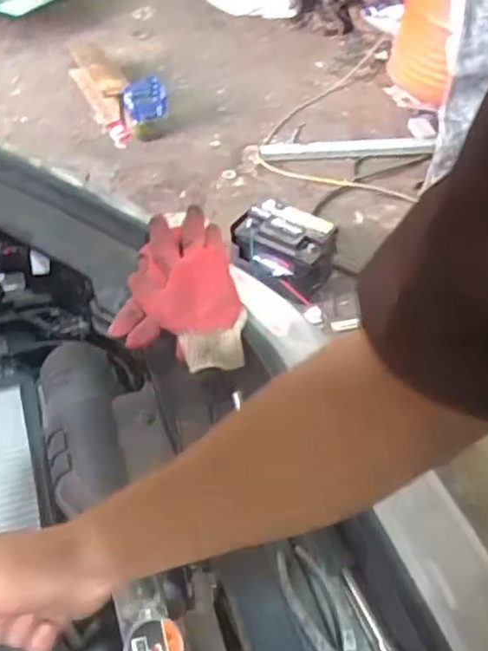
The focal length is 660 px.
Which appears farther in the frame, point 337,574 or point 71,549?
point 337,574

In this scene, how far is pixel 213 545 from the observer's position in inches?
17.25

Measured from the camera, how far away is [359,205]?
7.246 feet

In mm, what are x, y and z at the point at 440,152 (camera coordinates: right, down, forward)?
(594, -530, 2054)

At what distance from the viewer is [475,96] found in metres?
2.07

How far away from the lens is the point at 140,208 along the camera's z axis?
7.141ft

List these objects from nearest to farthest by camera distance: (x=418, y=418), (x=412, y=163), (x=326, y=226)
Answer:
(x=418, y=418), (x=326, y=226), (x=412, y=163)

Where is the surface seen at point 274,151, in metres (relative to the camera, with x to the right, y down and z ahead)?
(0.105, -0.619, 2.336)

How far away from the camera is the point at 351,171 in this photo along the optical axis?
7.683 ft

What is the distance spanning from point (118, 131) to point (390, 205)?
3.435ft

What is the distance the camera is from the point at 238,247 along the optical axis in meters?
1.90

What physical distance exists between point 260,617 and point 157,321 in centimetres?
28.8

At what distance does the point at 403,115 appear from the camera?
2599 mm

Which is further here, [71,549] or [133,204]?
[133,204]

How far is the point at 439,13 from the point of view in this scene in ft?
7.44

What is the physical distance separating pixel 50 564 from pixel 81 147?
234.1cm

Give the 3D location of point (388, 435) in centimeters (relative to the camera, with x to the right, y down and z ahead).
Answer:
(8.0, 6.1, 38.1)

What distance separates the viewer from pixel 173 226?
0.77 meters

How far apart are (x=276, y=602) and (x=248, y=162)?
1932 mm

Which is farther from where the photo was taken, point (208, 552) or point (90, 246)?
point (90, 246)

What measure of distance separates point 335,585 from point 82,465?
0.788ft

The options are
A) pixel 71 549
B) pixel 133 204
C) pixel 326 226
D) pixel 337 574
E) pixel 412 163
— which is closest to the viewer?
pixel 71 549

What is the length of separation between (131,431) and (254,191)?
1743 millimetres
